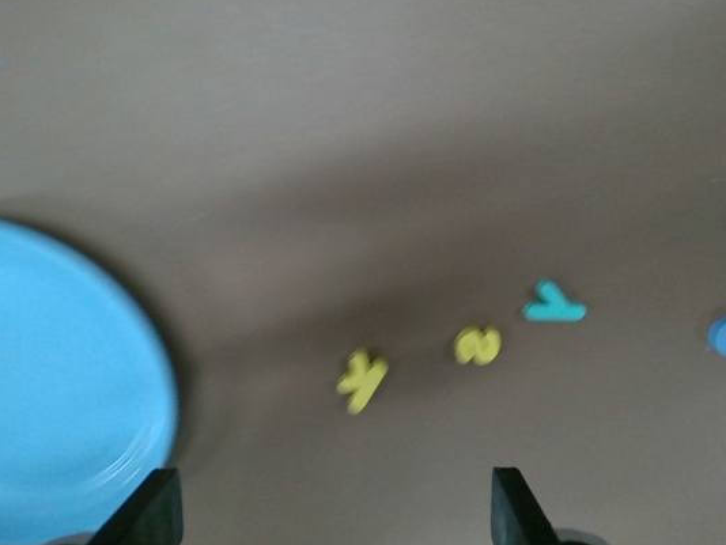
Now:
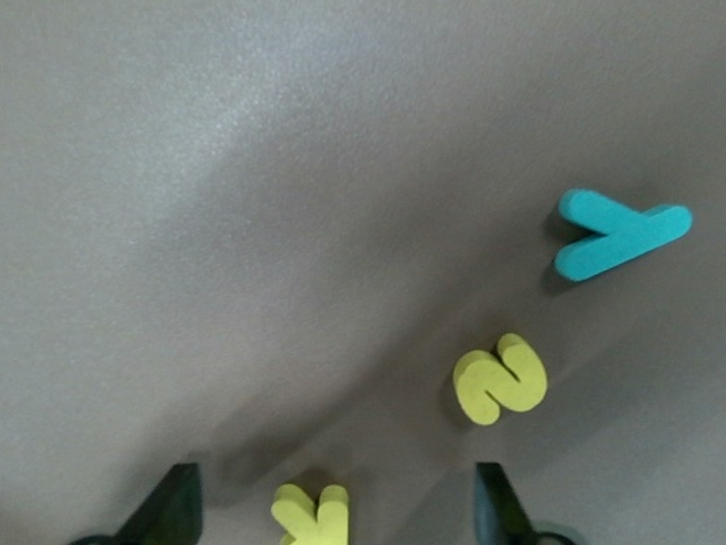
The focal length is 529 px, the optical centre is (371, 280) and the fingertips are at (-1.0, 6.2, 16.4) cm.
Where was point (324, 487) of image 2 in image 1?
[378, 356]
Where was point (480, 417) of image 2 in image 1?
[460, 360]
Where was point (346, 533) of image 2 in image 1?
[377, 383]
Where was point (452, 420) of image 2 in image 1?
[446, 355]
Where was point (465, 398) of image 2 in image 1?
[459, 348]
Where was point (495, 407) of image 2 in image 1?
[469, 357]
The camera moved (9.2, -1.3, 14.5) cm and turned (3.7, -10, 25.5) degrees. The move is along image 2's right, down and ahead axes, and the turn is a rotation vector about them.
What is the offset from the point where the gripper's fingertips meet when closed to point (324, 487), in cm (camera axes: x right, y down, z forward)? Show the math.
Match in image 1: (378, 356)
Lens distortion: small
Corrected for the turn = (378, 356) rotated by (-3.7, 10, -25.5) degrees = (510, 361)
Shift in x = 510 − 324 = 186 px
Pixels from centre = 510 − 371 = 139 px
Depth = (focal length × move right − pixels from centre × move ahead) / shift = (529 × 9.2 − 139 × 14.5) / 186 = (4866.8 − 2015.5) / 186 = 2851.3 / 186 = 15.3 cm
Right of the camera = (x − centre x) × depth / focal length = (324 − 371) × 15.3 / 529 = -1.4 cm
Down from the camera = (y − centre y) × depth / focal length = (487 − 280) × 15.3 / 529 = 6.0 cm
Offset = (right, down, depth) − fingertips = (-1.4, 6.0, 15.3) − (-1.0, 6.2, 16.4) = (-0.4, -0.2, -1.1) cm
Is that point where the fingertips would close? yes
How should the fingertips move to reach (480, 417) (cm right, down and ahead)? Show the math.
Match in image 1: (460, 360)
Lens distortion: small
Corrected for the turn = (460, 360) rotated by (-3.7, 10, -25.5) degrees = (593, 329)
Shift in x = 593 − 480 = 113 px
Pixels from centre = 593 − 371 = 222 px
Depth = (focal length × move right − pixels from centre × move ahead) / shift = (529 × 9.2 − 222 × 14.5) / 113 = (4866.8 − 3219) / 113 = 1647.8 / 113 = 14.6 cm
Right of the camera = (x − centre x) × depth / focal length = (480 − 371) × 14.6 / 529 = 3.0 cm
Down from the camera = (y − centre y) × depth / focal length = (417 − 280) × 14.6 / 529 = 3.8 cm
Offset = (right, down, depth) − fingertips = (3.0, 3.8, 14.6) − (-1.0, 6.2, 16.4) = (4.0, -2.4, -1.8) cm
Is that point where the fingertips would close? no
